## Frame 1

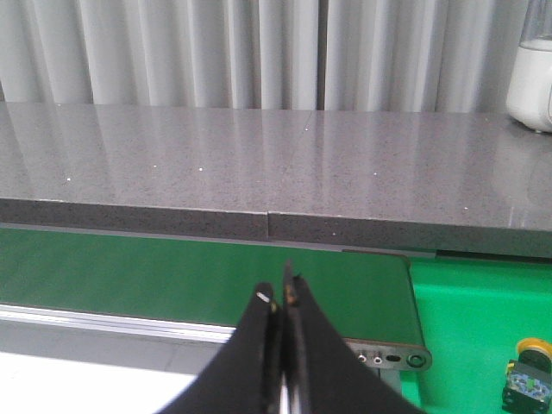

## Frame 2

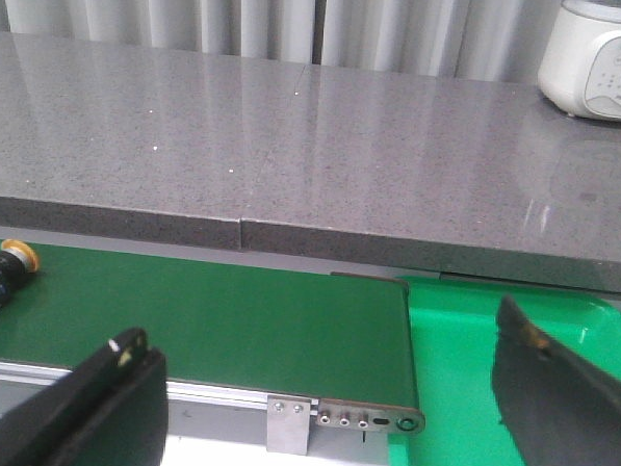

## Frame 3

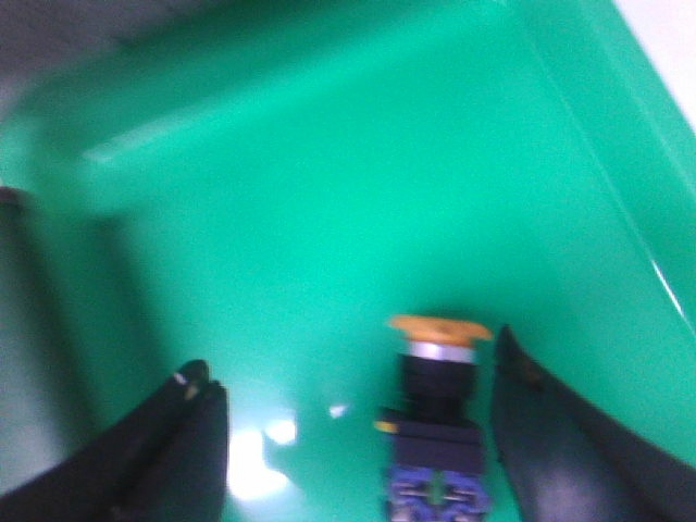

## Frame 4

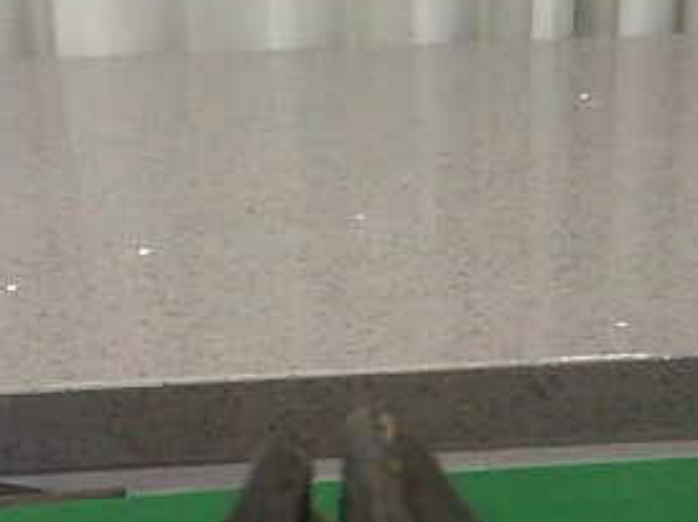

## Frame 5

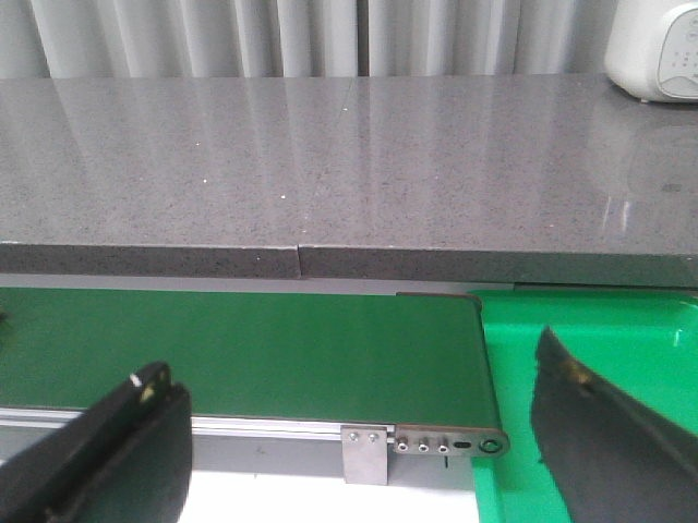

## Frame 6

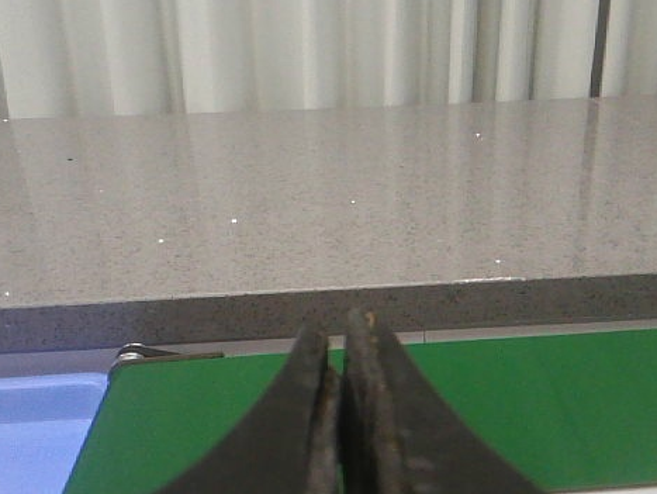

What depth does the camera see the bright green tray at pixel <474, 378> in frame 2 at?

51.2 cm

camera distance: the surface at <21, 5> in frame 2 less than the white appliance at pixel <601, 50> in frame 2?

no

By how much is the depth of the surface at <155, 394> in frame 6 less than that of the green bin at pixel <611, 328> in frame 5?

9.0 cm

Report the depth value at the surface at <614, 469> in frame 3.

7.0 cm

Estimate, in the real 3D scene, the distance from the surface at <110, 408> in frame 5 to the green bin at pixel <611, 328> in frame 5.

56.7 cm

